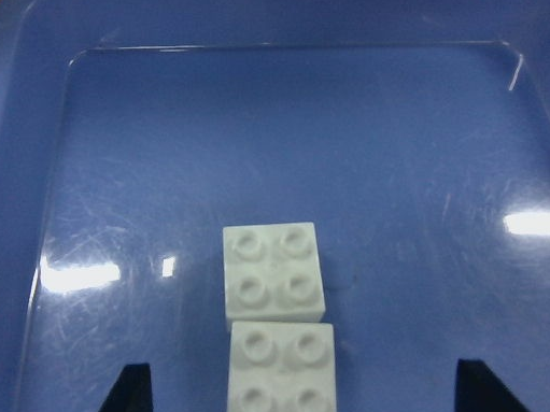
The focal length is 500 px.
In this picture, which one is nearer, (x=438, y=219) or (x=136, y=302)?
(x=136, y=302)

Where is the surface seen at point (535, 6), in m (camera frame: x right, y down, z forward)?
(0.122, -0.093, 0.231)

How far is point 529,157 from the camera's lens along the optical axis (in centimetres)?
21.5

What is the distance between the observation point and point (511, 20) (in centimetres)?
23.8

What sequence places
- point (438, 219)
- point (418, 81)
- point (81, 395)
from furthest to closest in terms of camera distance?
point (418, 81) > point (438, 219) > point (81, 395)

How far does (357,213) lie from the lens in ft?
0.65

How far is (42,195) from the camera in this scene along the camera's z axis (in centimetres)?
19.3

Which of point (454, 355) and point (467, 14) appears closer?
point (454, 355)

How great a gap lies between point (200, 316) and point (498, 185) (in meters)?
0.13

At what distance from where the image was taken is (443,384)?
170mm

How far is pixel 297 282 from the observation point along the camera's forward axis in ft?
0.54

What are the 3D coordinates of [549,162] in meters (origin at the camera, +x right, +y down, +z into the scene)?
(0.118, -0.019, 0.214)

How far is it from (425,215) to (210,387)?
10.4cm

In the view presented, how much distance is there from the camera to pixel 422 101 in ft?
0.74

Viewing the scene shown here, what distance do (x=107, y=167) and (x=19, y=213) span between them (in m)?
0.04

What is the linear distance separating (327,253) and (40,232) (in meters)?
0.11

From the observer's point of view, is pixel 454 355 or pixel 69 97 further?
pixel 69 97

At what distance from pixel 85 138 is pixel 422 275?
0.15 m

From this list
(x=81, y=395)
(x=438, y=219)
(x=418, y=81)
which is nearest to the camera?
(x=81, y=395)

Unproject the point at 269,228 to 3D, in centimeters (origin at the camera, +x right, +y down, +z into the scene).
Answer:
(-0.2, 0.8, 17.1)

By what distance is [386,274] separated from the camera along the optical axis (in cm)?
18.7

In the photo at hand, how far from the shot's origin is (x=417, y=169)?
0.21m

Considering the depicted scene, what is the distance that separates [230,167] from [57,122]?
0.253 ft
